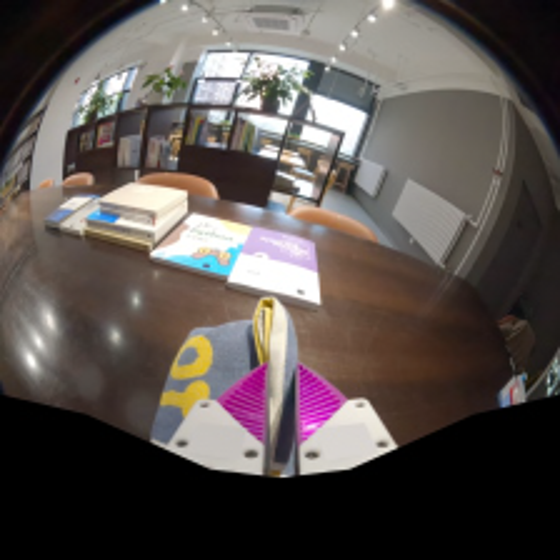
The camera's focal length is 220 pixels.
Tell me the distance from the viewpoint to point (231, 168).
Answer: 137.7 centimetres
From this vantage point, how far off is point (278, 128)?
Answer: 431.2 centimetres
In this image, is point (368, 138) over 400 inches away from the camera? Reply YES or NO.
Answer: NO
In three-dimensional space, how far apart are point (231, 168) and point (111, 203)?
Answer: 113.7 centimetres
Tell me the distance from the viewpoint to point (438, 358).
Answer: 40.4 centimetres
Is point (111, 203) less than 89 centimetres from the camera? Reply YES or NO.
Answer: YES
